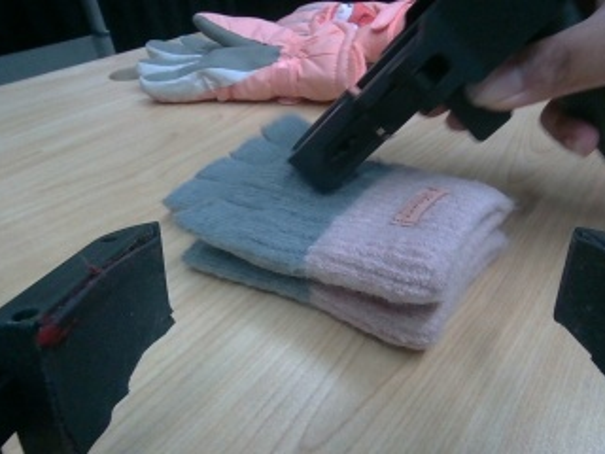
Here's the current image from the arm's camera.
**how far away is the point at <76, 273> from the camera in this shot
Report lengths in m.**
0.071 metres.

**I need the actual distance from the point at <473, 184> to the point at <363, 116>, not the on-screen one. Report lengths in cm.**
5.5 centimetres.

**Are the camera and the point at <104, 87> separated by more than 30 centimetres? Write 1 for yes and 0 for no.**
1

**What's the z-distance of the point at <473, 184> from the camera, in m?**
0.170 metres.

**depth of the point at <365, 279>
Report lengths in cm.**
14.6 centimetres.

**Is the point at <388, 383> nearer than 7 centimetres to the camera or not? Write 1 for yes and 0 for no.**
0

